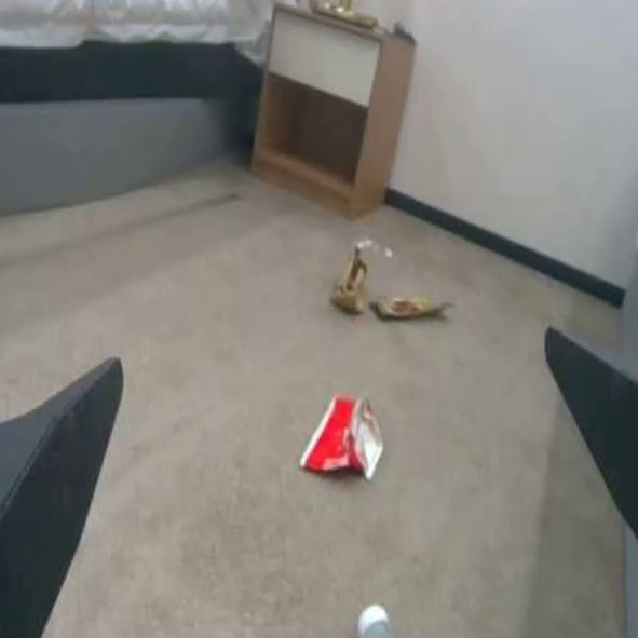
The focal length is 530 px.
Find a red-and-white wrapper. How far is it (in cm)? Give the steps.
Location: (345, 442)
Edge pixels: (315, 431), (382, 440)
Span in the image = sqrt((382 - 315)**2 + (440 - 431)**2) = 68 px
Actual span ~ 10.6 cm
Depth = focal length * actual span / span in the image = 530 * 10.6 / 68 = 82.6 cm
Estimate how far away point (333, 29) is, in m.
1.619
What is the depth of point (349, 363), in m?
1.011
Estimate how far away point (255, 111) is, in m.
2.063
